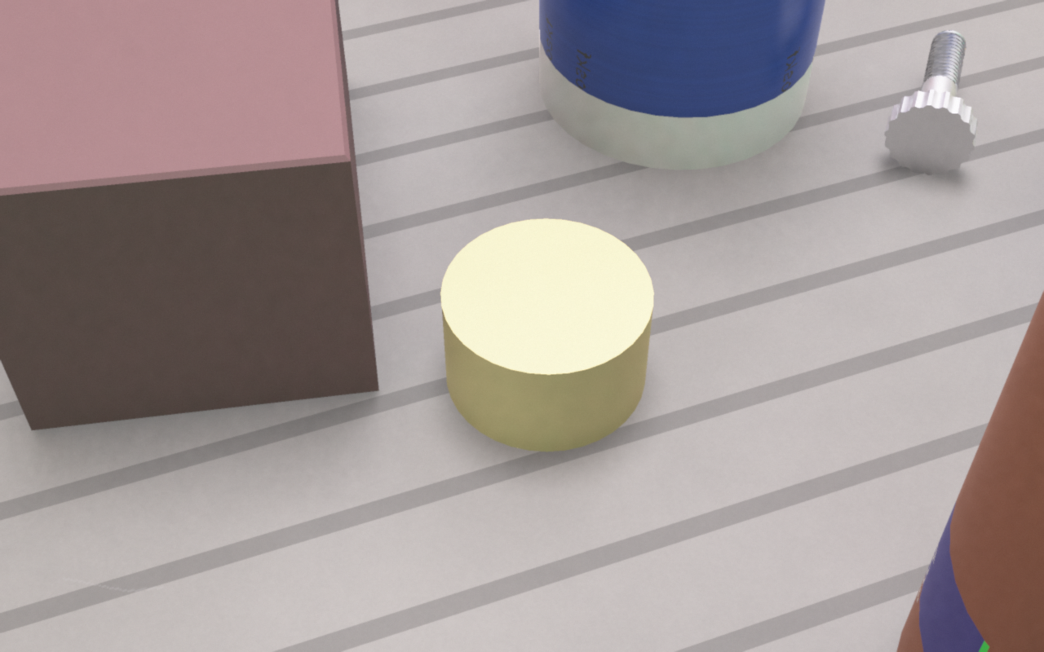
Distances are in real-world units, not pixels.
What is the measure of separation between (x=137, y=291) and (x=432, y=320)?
0.064m

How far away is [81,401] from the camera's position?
0.823 feet

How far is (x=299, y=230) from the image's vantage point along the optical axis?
227 mm

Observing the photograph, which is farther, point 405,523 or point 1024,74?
point 1024,74

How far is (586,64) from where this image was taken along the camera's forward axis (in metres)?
0.294

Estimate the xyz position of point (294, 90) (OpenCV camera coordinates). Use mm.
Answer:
(-38, -39, 229)

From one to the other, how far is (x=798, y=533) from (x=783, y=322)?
0.165ft

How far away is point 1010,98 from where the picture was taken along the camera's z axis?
32.1 centimetres

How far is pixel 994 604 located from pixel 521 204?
0.150 metres

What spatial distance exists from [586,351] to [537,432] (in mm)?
19

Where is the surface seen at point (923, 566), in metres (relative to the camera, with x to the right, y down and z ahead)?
(0.070, 0.042, 0.236)

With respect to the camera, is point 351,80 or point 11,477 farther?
point 351,80

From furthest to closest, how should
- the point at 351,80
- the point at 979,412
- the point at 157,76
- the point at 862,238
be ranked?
1. the point at 351,80
2. the point at 862,238
3. the point at 979,412
4. the point at 157,76

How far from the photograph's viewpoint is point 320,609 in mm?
231

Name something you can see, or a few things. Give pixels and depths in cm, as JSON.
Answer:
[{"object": "bolt", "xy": [935, 114], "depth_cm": 29.1}]

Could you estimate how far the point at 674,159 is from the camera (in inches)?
11.90

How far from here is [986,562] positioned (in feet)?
0.572

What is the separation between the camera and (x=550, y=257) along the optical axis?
0.255 metres
